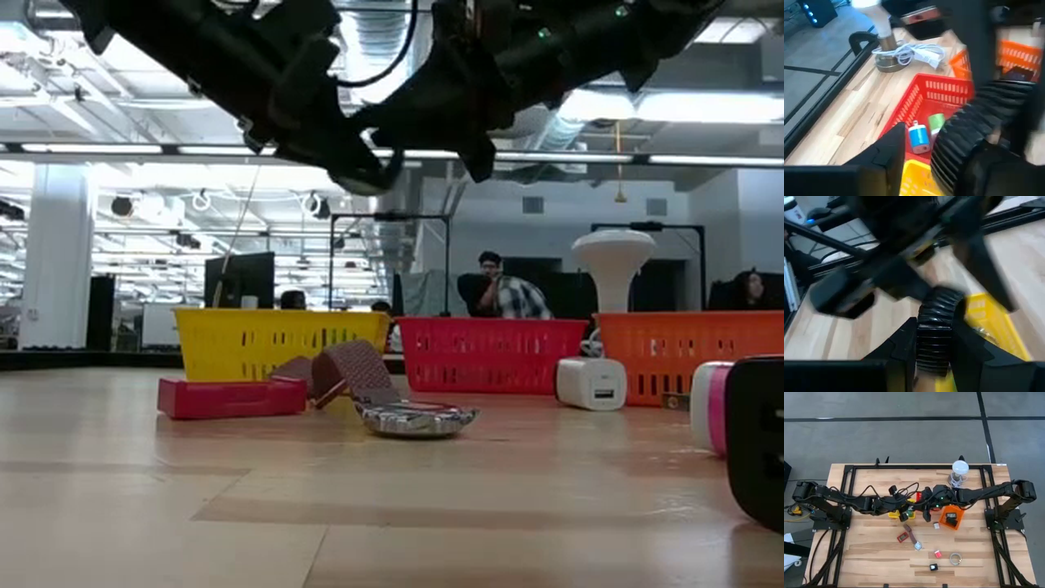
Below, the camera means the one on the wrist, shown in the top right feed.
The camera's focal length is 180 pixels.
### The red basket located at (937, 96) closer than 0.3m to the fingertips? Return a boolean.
true

